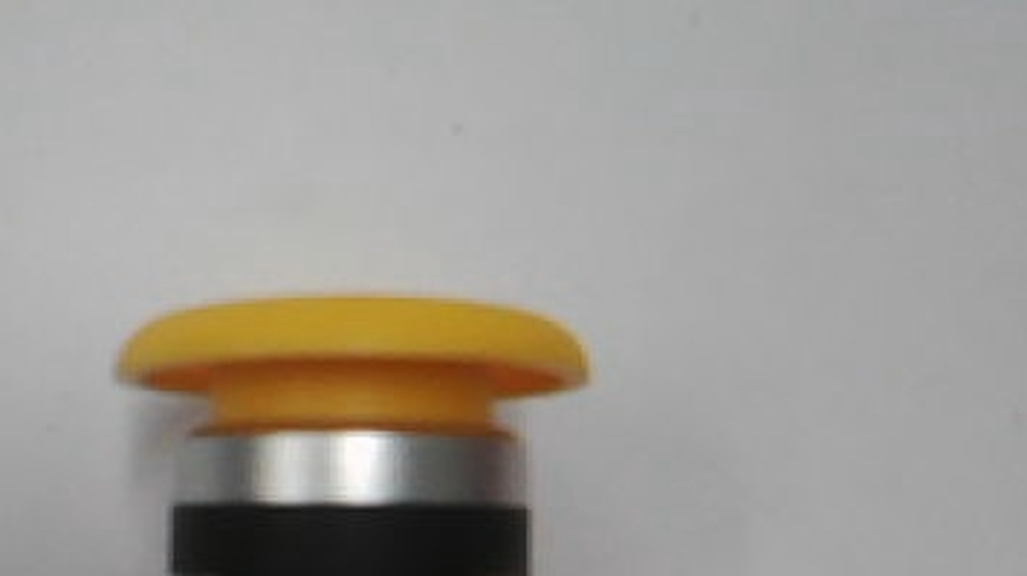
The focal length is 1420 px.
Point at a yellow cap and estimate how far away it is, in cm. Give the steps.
Position in the image: (337, 360)
Opposite edges: (120, 361), (585, 366)
Span in the image = √((585 − 120)² + (366 − 361)²) = 465 px
Actual span ≈ 3.6 cm
Depth = focal length × actual span / span in the image = 1420 × 3.6 / 465 = 11.0 cm
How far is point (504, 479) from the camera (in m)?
0.110
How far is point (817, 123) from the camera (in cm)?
14.6
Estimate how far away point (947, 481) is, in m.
0.147
